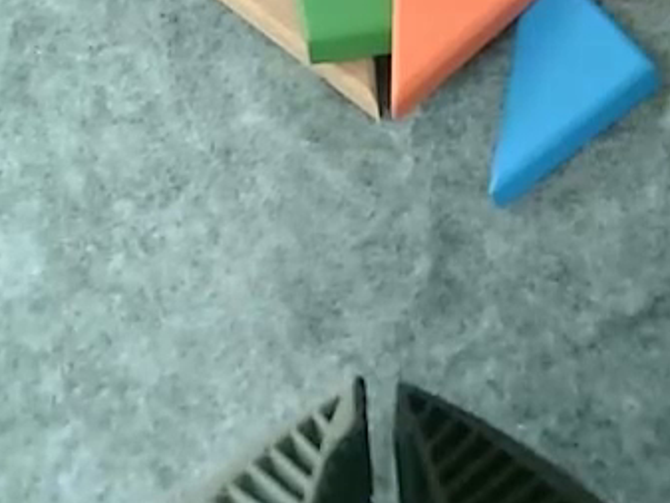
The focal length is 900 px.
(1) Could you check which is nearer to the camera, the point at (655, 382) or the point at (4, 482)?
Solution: It looks like the point at (655, 382) is nearer.
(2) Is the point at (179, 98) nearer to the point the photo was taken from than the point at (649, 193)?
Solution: no
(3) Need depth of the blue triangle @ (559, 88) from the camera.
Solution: The depth is 13.9 centimeters.
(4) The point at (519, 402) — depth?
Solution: 13.6 centimeters or so.
